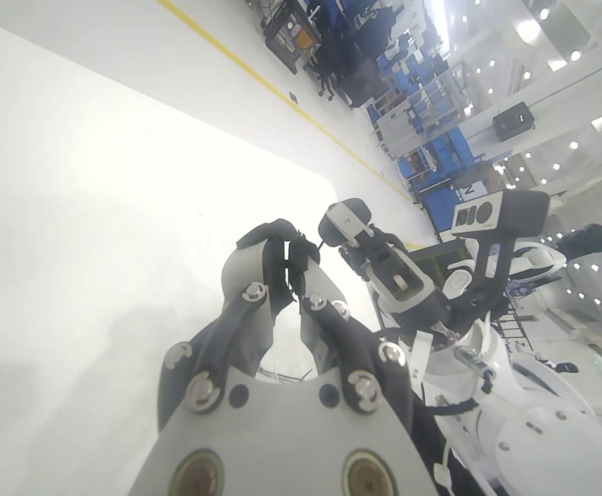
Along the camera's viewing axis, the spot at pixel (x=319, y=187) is 60.9 centimeters out.
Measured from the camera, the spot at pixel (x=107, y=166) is 24.3 centimeters away.
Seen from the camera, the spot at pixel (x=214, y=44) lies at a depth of 160.4 centimeters.
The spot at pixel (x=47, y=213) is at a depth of 19.3 centimeters.
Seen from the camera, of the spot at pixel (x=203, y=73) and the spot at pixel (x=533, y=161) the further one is the spot at pixel (x=533, y=161).
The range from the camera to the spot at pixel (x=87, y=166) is 22.9 centimeters.
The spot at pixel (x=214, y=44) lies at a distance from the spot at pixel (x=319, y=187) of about 182.0 centimeters.
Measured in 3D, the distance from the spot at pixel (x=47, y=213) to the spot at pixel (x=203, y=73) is 169.8 centimeters.
